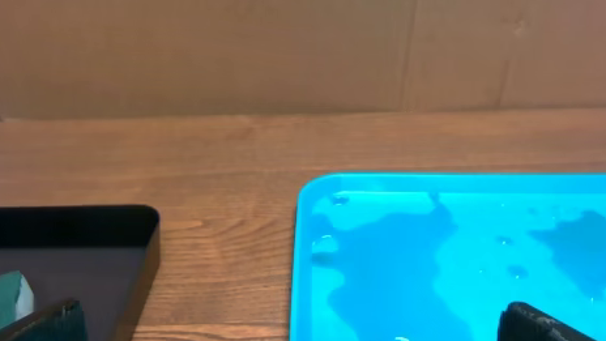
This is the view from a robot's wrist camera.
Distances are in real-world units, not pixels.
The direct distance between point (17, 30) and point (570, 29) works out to 771 millimetres.
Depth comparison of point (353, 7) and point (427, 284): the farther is point (353, 7).
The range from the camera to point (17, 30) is 602 millimetres.
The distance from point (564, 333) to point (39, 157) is 581 millimetres.
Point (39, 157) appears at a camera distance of 518 millimetres.
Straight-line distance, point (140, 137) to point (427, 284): 414 millimetres.
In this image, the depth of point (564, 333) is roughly 77 millimetres.
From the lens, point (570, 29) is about 567 millimetres away.
